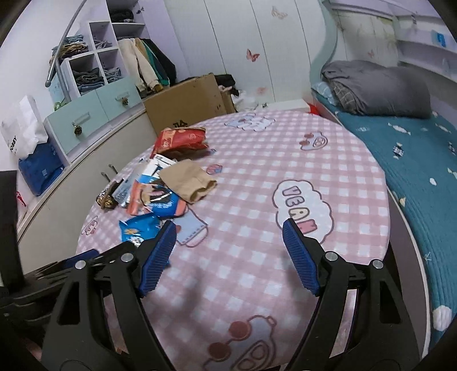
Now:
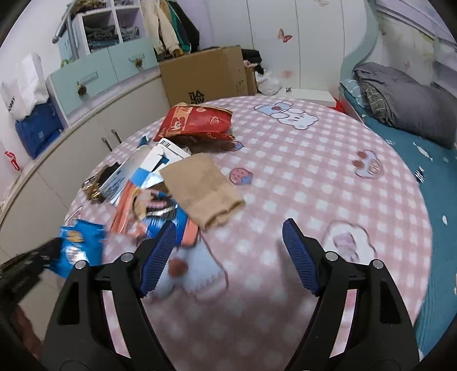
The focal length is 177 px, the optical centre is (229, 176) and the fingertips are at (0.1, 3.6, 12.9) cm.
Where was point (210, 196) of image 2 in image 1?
[192, 181]
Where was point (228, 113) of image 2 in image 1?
[203, 130]
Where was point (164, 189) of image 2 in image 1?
[161, 183]
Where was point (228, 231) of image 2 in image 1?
[206, 201]
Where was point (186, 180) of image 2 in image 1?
[175, 175]
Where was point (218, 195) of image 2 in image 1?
[198, 179]
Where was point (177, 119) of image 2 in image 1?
[165, 139]
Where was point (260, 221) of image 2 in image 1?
[227, 191]
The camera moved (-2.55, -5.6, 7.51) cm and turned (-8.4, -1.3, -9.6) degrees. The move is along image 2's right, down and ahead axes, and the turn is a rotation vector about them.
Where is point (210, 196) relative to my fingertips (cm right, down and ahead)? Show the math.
In image 1: (192, 181)
Lens distortion: small
Without the rotation = (192, 181) rotated by (8.4, 1.3, 9.6) degrees = (198, 149)
Parallax in y = 149 − 196 = -47 px
Pixels from centre = 149 − 176 = -27 px
Depth = (focal length × move down − pixels from centre × move ahead) / parallax = (177 × (-5.6) − (-27) × 7.51) / (-47) = (-991.2 − (-202.77)) / (-47) = -788.43 / (-47) = 16.8 cm
Right of the camera = (x − centre x) × depth / focal length = (210 − 229) × 16.8 / 177 = -1.8 cm
Down from the camera = (y − centre y) × depth / focal length = (196 − 176) × 16.8 / 177 = 1.9 cm
From the fingertips = (right, down, depth) − fingertips = (-1.8, 1.9, 16.8) − (0.1, 3.6, 12.9) = (-1.9, -1.7, 3.9) cm
Between the fingers? no
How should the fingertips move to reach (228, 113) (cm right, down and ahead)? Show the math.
In image 1: (203, 130)
Lens distortion: too large to triangulate
Depth by eye ≈ 26.9 cm
Right of the camera ≈ -0.1 cm
Down from the camera ≈ -10.0 cm
From the fingertips = (right, down, depth) − fingertips = (-0.1, -10.0, 26.9) − (0.1, 3.6, 12.9) = (-0.2, -13.6, 14.0) cm
Between the fingers? no
